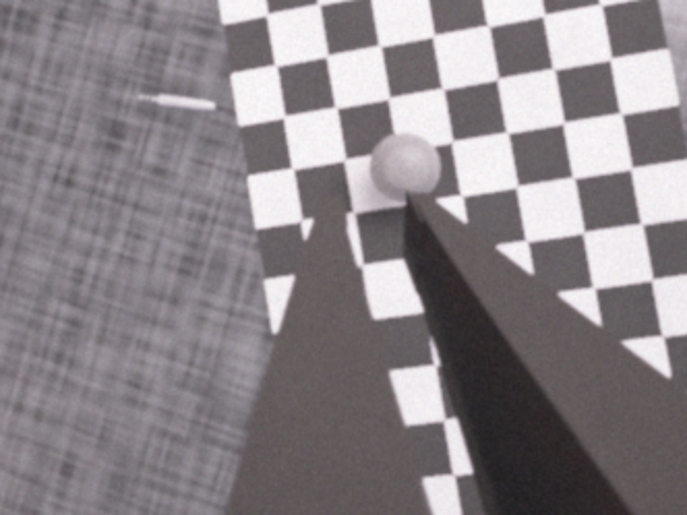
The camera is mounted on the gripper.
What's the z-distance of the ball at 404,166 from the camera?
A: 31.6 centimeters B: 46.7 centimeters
A
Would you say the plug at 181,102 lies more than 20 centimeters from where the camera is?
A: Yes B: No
A
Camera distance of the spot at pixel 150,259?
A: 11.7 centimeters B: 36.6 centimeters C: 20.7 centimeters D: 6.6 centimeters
B
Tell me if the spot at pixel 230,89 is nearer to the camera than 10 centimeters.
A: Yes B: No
B
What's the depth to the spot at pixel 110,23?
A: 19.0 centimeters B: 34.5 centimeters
B
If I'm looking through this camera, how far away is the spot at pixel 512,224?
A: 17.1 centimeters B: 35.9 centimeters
B
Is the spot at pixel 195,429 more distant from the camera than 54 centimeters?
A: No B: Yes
A
